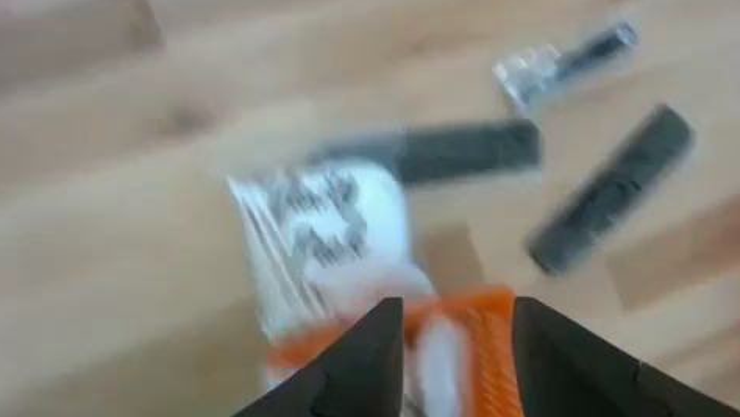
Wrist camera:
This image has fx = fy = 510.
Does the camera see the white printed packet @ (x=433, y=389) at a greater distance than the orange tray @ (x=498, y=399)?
Nope
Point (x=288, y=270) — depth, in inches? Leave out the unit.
9.8
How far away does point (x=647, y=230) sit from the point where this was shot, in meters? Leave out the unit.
0.291
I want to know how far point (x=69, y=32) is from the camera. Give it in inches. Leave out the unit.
10.1
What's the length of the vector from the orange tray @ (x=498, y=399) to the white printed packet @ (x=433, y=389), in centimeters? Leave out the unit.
5.4
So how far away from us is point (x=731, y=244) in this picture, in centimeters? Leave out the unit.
29.7
